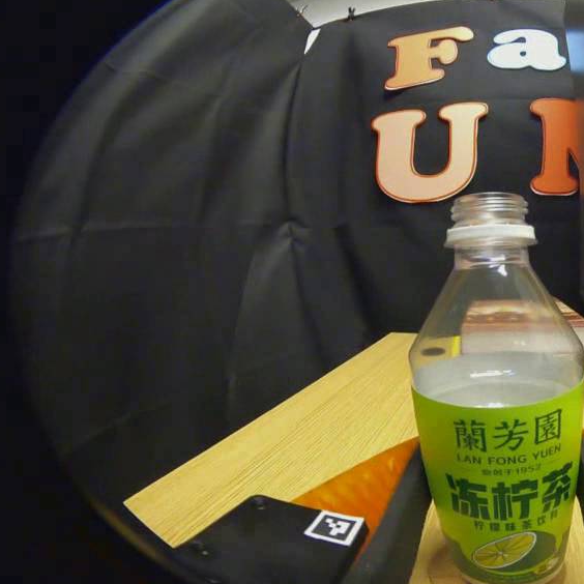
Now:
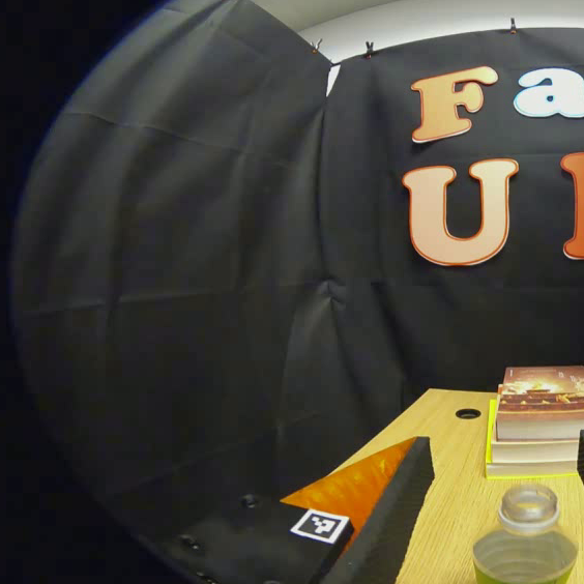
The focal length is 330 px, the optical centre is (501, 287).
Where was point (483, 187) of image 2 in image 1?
[451, 128]
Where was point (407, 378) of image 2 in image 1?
[367, 325]
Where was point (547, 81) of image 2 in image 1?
[521, 39]
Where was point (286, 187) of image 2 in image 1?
[257, 131]
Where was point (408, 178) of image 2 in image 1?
[377, 122]
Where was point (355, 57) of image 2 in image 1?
[336, 21]
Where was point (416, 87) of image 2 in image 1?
[393, 44]
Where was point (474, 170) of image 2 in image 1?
[444, 112]
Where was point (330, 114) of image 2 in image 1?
[306, 68]
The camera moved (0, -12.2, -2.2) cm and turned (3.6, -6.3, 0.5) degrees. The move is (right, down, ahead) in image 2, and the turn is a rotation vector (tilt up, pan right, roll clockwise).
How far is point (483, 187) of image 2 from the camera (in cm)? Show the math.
Match in image 1: (451, 128)
Lens distortion: too large to triangulate
Depth by eye ≈ 79.9 cm
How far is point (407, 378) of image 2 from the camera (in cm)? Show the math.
Match in image 1: (367, 325)
Lens distortion: too large to triangulate
Depth by eye ≈ 88.3 cm
